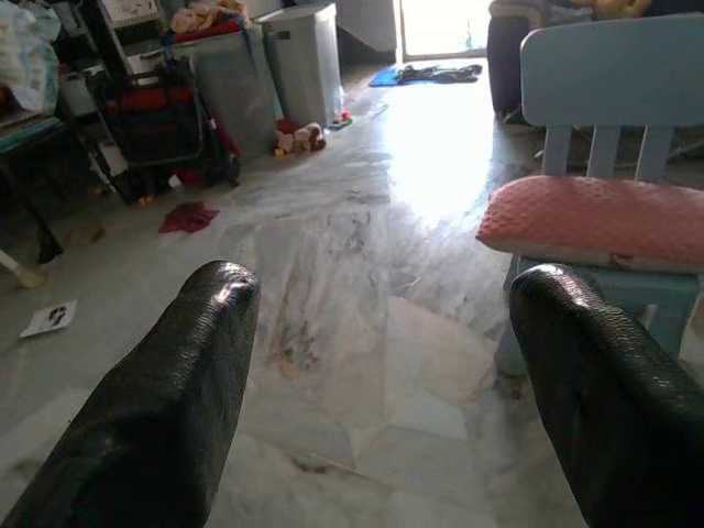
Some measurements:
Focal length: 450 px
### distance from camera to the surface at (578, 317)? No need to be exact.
The camera is 3 in from the surface at (578, 317).

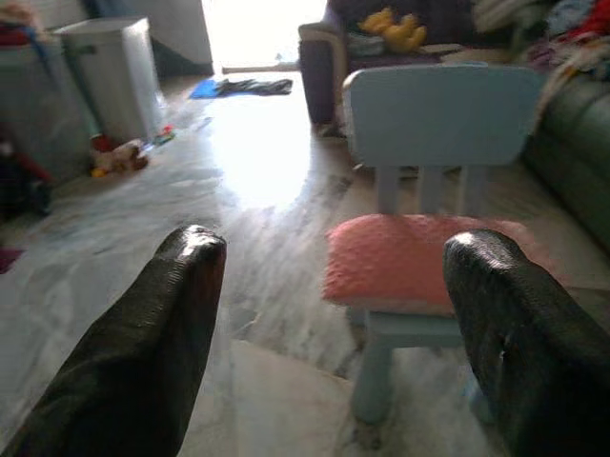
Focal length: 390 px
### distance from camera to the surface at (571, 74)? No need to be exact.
The camera is 52 in from the surface at (571, 74).

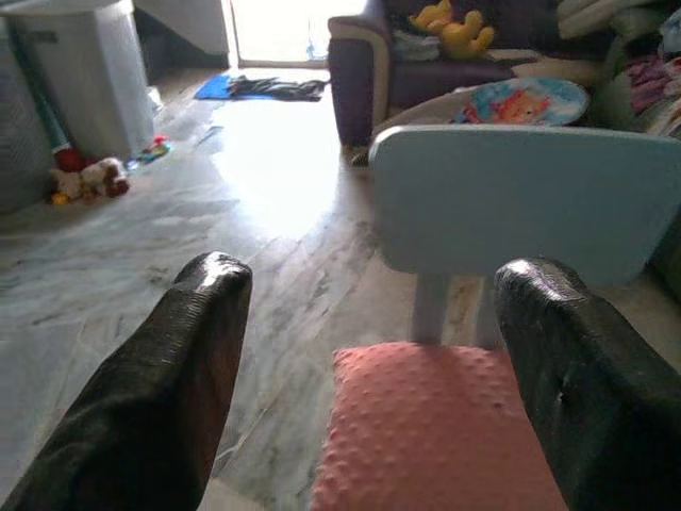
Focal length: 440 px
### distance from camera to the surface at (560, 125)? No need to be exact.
The camera is 52 in from the surface at (560, 125).

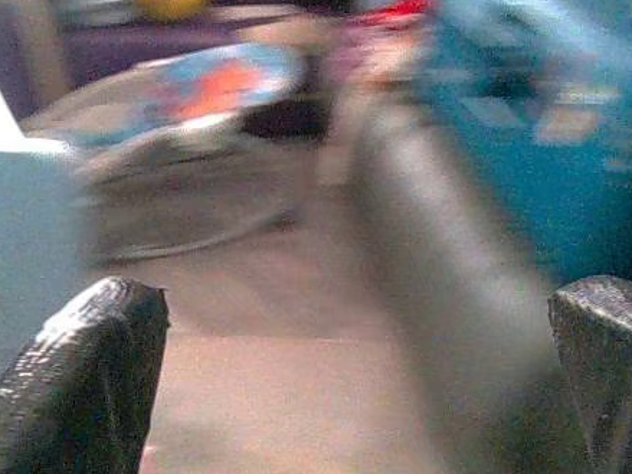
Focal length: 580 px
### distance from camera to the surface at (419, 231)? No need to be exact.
The camera is 36 in from the surface at (419, 231).

